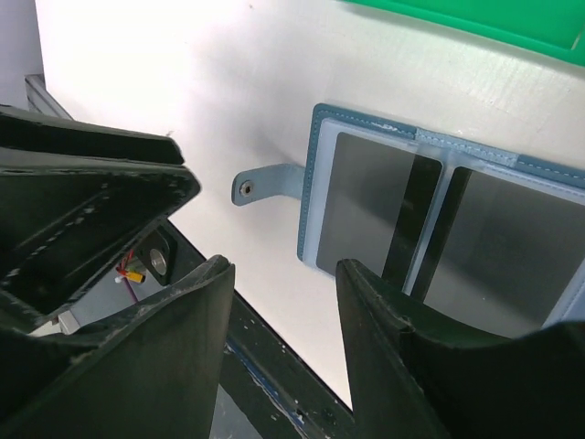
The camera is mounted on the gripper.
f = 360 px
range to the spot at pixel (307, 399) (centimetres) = 29
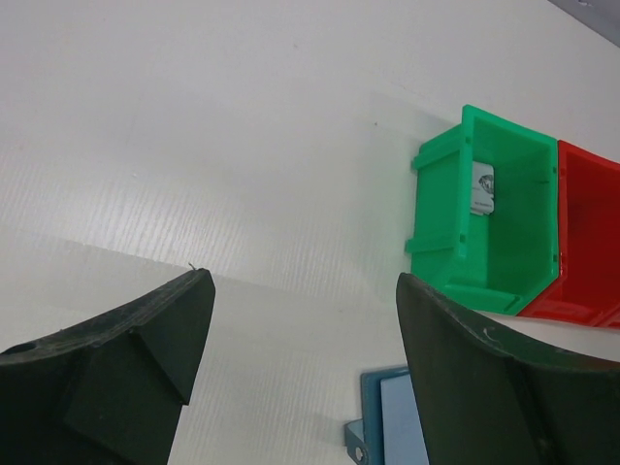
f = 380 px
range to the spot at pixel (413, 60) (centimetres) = 43
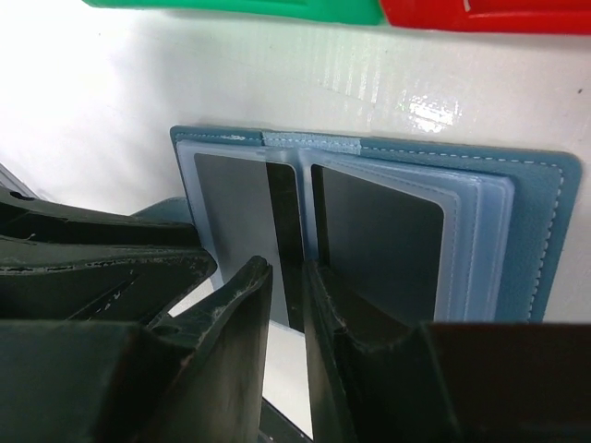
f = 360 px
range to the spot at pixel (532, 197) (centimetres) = 9
